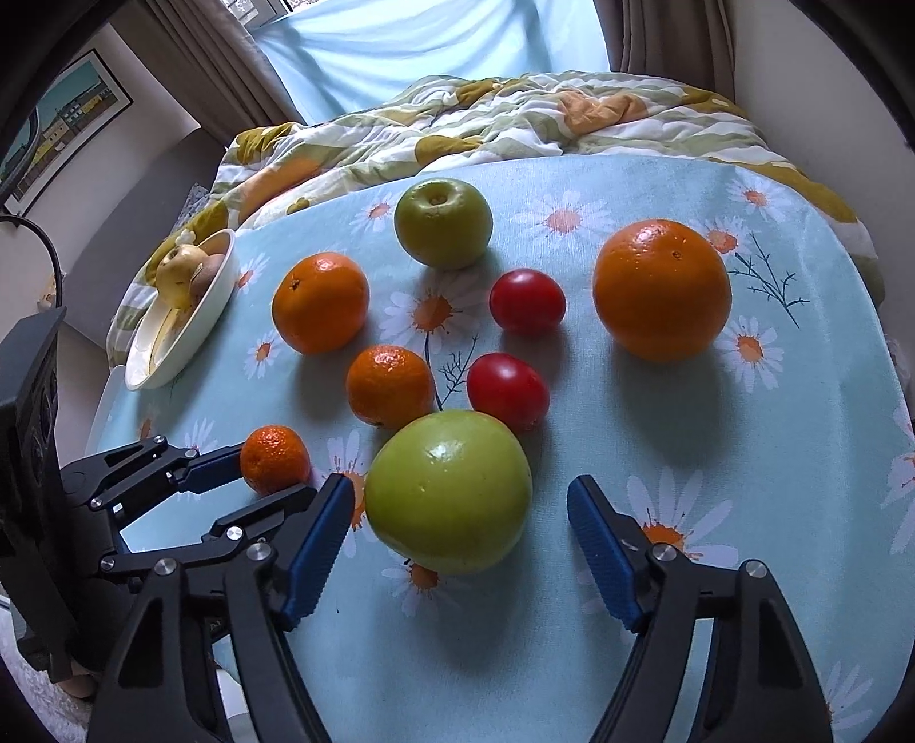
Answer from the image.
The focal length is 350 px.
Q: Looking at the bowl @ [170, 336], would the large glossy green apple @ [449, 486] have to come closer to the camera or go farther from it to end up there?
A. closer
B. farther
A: B
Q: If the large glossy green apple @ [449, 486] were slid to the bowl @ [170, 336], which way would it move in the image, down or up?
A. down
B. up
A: B
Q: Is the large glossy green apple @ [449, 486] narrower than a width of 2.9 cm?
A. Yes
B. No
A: B
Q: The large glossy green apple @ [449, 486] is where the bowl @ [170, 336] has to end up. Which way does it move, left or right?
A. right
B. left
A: A
